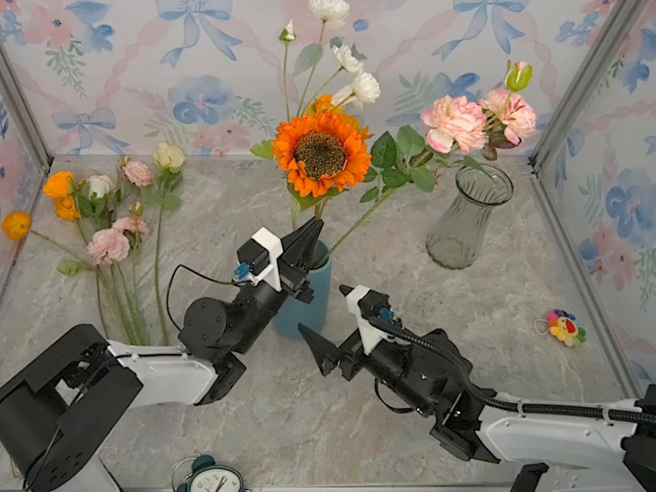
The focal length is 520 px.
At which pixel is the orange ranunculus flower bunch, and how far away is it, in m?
(58, 184), 1.113 m
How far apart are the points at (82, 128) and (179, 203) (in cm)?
29.8
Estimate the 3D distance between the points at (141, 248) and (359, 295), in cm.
53.7
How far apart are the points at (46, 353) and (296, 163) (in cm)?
31.1
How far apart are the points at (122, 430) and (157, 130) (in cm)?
65.7
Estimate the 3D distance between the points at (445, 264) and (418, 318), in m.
0.135
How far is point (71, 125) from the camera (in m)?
1.194
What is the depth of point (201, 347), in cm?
60.7
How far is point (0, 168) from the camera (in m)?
1.086
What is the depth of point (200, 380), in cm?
63.4
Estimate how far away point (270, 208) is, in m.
1.146
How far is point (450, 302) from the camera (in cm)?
100.1
